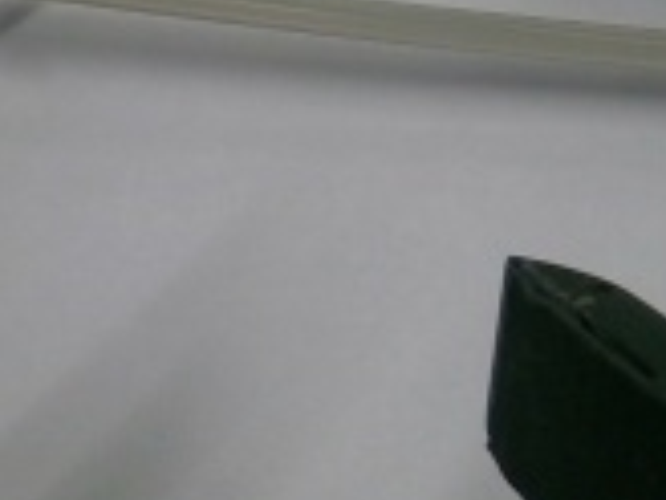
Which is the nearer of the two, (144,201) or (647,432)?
(647,432)

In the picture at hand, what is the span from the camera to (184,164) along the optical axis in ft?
0.601

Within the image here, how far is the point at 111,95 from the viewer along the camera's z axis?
187mm

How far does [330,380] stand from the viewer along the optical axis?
16.7cm

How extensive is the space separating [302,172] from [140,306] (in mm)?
48

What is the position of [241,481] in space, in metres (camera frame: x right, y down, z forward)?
(-0.016, 0.040, 0.153)

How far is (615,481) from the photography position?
8.5 centimetres

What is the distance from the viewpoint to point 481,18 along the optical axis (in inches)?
8.46

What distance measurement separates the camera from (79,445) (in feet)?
0.483

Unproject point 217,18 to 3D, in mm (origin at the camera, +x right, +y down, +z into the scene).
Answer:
(-27, -53, 201)

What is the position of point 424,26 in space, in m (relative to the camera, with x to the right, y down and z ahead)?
(0.019, -0.050, 0.209)

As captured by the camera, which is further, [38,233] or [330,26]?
[330,26]

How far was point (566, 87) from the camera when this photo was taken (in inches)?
8.75

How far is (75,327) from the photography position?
0.519ft

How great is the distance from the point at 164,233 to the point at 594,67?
0.380 feet

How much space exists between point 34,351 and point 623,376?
0.345 feet

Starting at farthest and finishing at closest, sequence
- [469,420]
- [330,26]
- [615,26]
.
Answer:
[615,26], [330,26], [469,420]

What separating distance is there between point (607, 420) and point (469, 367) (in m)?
0.090

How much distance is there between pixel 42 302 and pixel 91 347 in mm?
13

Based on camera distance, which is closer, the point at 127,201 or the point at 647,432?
the point at 647,432

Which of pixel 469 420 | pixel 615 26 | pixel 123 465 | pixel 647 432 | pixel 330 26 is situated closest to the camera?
pixel 647 432

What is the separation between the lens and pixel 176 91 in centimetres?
19.2

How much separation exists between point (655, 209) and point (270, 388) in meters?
0.098
